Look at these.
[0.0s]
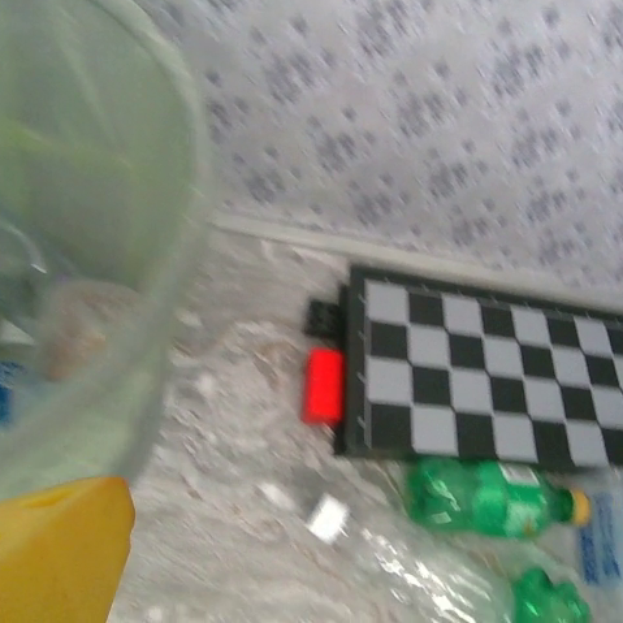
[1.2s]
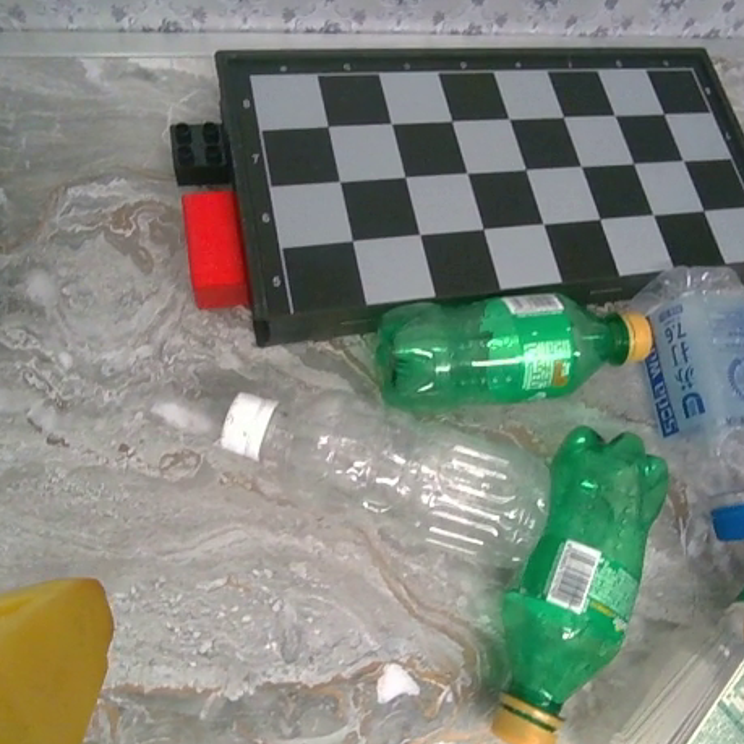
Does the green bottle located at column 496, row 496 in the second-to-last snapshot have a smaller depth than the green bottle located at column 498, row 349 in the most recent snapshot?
No
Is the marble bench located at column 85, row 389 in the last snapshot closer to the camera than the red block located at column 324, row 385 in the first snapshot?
Yes
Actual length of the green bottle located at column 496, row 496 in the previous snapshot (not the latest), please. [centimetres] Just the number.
15.0
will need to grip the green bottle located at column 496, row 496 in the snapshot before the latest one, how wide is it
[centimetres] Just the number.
5.9
